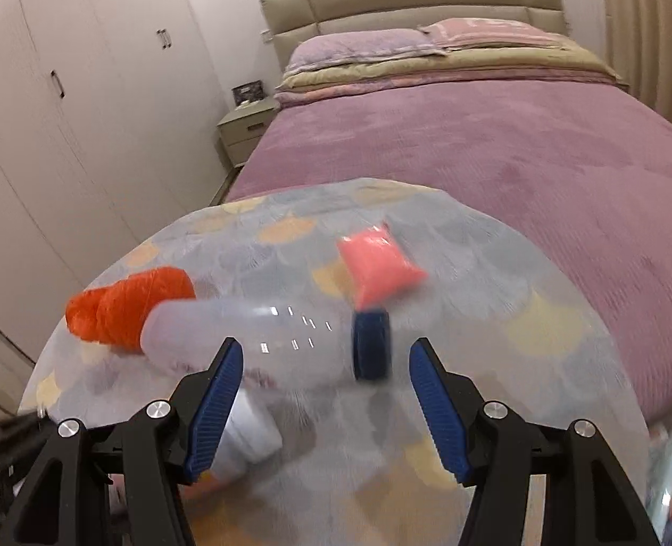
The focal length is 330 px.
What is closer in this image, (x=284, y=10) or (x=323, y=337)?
(x=323, y=337)

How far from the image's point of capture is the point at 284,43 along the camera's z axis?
156.7 centimetres

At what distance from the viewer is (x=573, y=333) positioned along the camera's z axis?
0.542 feet

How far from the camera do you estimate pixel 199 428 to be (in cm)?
7.1

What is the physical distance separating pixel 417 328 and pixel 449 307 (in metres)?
0.026

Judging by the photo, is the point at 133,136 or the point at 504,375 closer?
the point at 504,375

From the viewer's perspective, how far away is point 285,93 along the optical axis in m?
1.280

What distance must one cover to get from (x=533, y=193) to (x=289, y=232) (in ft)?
1.684

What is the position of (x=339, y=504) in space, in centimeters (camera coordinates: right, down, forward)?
(0.2, 12.1, 14.0)

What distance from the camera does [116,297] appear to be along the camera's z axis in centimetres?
21.1

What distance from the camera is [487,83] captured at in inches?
42.32

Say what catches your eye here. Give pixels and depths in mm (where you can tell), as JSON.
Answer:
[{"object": "clear bottle", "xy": [266, 341]}, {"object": "nightstand", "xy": [244, 133], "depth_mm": 1860}, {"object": "purple bed", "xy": [489, 143], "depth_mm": 716}]

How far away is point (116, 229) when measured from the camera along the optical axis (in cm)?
110.8

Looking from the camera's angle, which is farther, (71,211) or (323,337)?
(71,211)

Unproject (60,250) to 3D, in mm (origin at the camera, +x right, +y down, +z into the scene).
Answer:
(-936, -70, 825)

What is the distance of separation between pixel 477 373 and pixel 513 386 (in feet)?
0.077

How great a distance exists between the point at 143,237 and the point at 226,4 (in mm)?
1626

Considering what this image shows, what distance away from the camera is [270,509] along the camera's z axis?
0.144m
